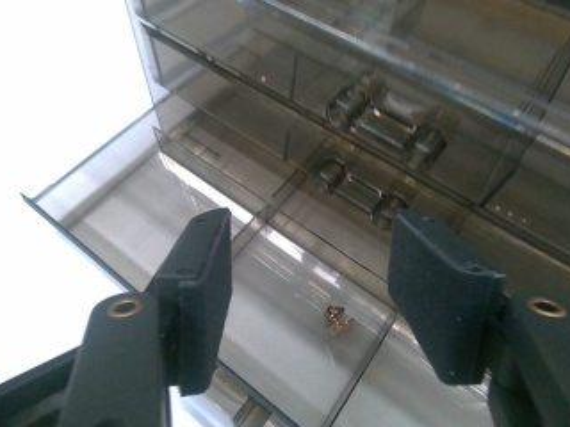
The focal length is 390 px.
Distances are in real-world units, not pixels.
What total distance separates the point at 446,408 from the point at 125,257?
14.8 centimetres

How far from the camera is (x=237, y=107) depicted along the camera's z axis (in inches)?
6.22

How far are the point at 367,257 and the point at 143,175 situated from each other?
0.394ft

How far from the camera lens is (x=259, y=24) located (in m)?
0.121

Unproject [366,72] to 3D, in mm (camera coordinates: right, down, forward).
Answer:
(23, -40, 110)

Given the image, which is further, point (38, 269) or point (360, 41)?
point (38, 269)

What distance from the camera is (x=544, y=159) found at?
98 millimetres

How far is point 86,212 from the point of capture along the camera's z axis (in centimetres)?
18.3

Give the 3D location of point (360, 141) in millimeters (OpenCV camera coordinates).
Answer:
(24, -23, 123)

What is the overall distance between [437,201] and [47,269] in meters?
0.164

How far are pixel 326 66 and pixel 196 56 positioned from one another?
0.061 meters

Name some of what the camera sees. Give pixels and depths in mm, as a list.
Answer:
- pulled-out drawer [161,205]: 189 mm
- small earring [333,319]: 168 mm

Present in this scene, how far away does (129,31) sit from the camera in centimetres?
26.1

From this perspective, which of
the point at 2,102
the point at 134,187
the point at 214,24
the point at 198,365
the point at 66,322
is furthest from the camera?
the point at 2,102

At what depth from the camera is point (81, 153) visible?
203mm

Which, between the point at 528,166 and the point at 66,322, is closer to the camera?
the point at 528,166

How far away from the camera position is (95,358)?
5.2cm

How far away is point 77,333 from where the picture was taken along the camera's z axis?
156 mm
